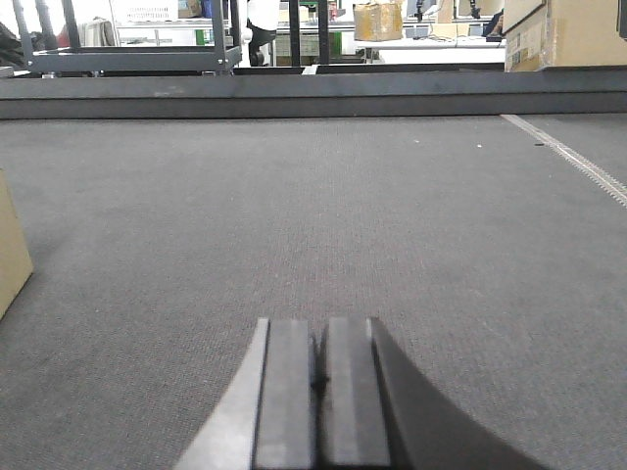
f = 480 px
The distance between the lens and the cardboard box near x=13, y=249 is 0.40 m.
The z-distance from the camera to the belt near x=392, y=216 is 0.52 m.
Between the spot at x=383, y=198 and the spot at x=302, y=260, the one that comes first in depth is the spot at x=302, y=260.
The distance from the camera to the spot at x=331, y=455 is 0.07 m.
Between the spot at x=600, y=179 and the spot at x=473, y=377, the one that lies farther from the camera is the spot at x=600, y=179.
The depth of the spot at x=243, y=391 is 0.09 m.
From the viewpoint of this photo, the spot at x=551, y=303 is 0.37 m away.
